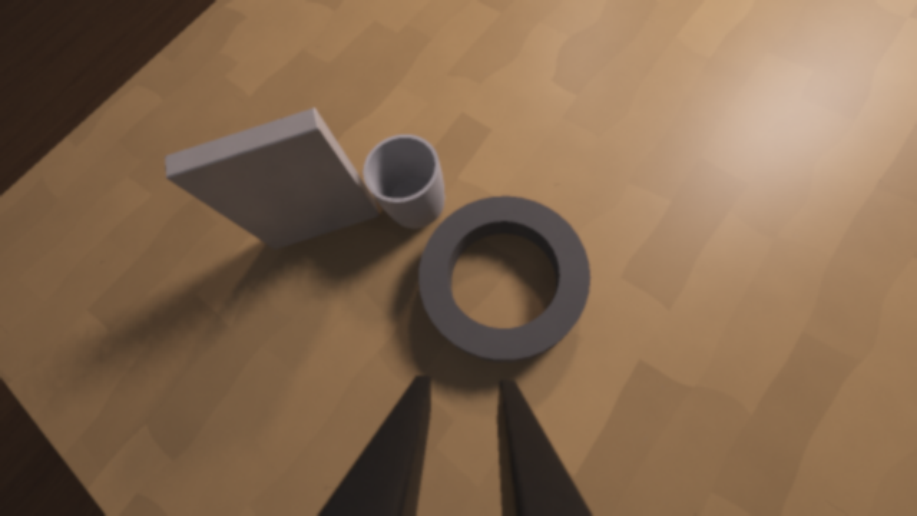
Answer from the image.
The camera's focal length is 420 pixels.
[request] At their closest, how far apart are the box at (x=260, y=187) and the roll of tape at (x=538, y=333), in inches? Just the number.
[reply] 2.2
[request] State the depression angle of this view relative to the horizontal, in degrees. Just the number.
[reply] 70
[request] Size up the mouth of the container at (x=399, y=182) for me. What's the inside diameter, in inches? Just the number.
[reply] 1.9
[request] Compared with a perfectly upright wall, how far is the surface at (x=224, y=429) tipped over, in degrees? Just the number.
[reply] 90
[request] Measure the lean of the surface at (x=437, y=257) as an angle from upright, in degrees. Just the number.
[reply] 90
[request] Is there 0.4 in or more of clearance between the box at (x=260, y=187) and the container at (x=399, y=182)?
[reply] Nope
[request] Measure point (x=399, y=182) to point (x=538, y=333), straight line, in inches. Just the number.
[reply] 6.4
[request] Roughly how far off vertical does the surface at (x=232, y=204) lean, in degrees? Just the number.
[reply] 0
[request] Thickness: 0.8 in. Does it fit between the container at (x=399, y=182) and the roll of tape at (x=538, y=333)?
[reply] Nope
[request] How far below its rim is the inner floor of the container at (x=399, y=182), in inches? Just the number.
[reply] 1.9
